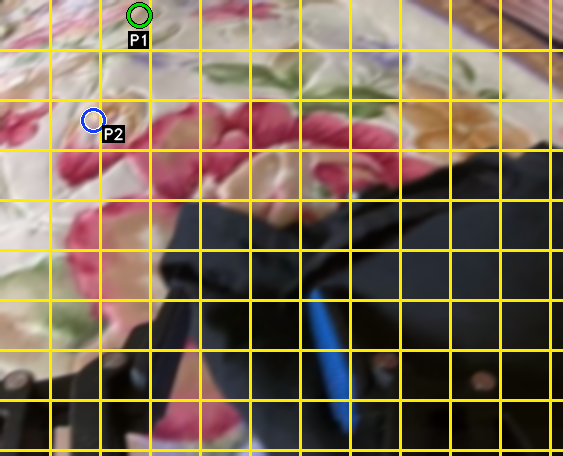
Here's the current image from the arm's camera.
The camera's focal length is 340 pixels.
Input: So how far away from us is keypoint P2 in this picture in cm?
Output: 23.9 centimetres
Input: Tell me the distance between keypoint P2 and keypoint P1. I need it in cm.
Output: 30.6 centimetres
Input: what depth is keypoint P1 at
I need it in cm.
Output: 41.6 centimetres
